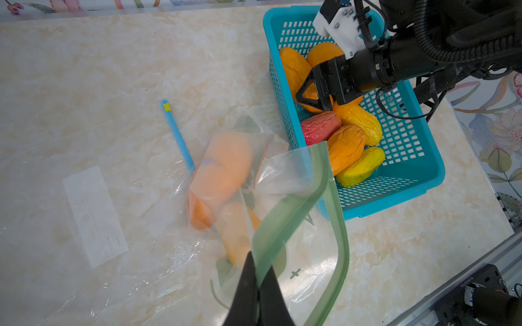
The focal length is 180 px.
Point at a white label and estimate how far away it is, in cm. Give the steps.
Location: (93, 214)
Opposite edges: (80, 172), (110, 259)
Size in the image = √((110 - 80)² + (259 - 172)²) = 92 px
Physical size ≈ 13.6 cm
Distance = focal length × physical size / size in the image = 180 × 13.6 / 92 = 26.6 cm
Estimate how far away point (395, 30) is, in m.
0.204
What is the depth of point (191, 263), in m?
0.296
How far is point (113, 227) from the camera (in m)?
0.285
